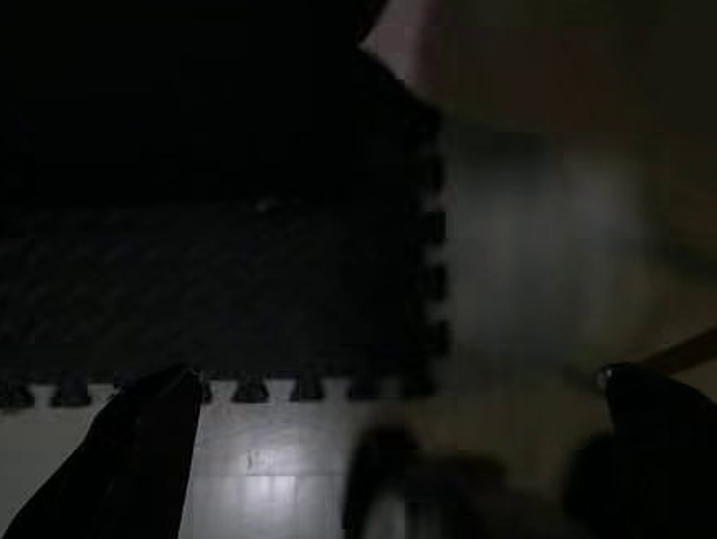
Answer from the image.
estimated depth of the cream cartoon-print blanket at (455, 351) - not in view
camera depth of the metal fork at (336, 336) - not found
black foam mat (x, y) - (136, 301)
the surface at (342, 339) depth (from camera) - 0.650 m
